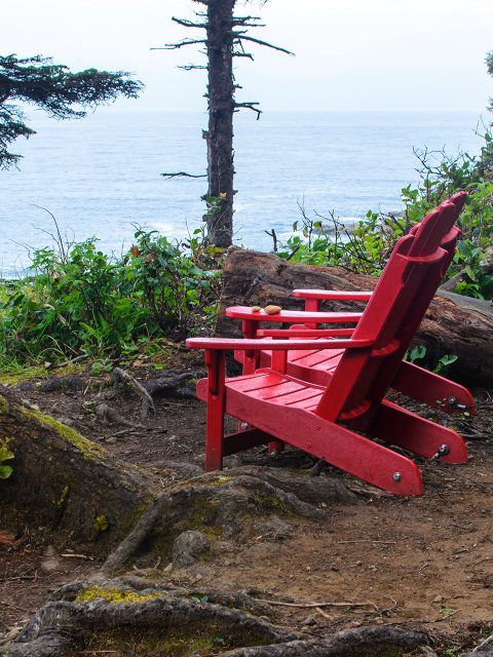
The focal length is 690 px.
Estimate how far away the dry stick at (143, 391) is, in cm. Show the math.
Edge pixels: (114, 367), (146, 422)
Physical size ~ 44.2 cm
Size in pixels = sqrt((146 - 114)**2 + (422 - 367)**2) = 64 px
Distance = focal length * physical size / size in pixels = 690 * 44.2 / 64 = 476.5 cm
